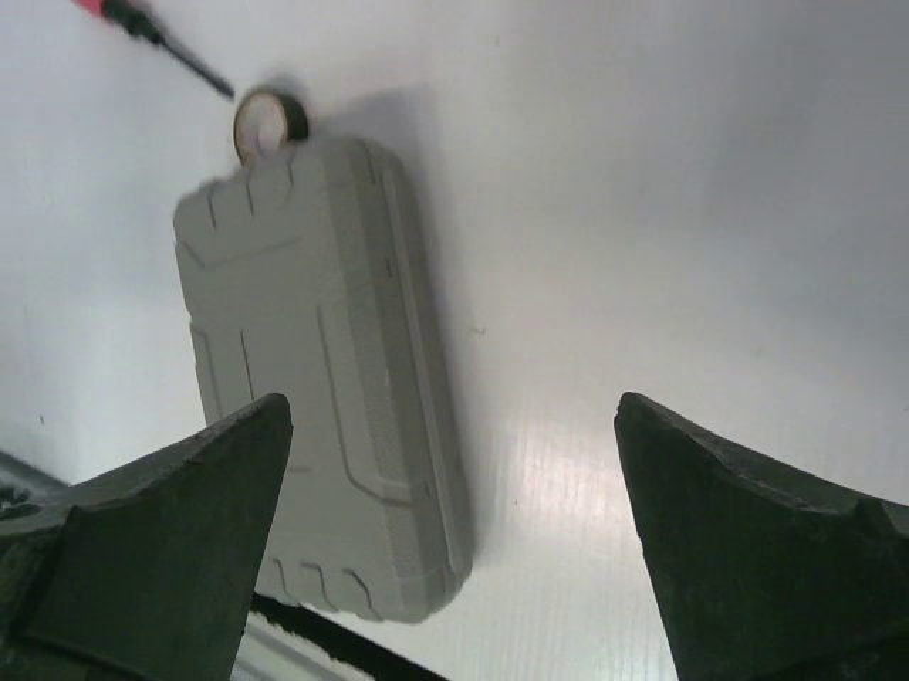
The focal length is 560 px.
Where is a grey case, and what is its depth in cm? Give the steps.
Position in the image: (301, 258)
Edges: (280, 153), (368, 617)
Size in pixels = √((368 − 280)² + (617 − 153)²) = 472 px
True size ≈ 19.2 cm
Distance = focal length × true size / size in pixels = 560 × 19.2 / 472 = 22.8 cm
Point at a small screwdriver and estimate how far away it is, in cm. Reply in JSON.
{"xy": [139, 31], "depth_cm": 31.2}
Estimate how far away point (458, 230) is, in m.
0.234
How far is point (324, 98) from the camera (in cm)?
26.1
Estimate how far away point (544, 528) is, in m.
0.232
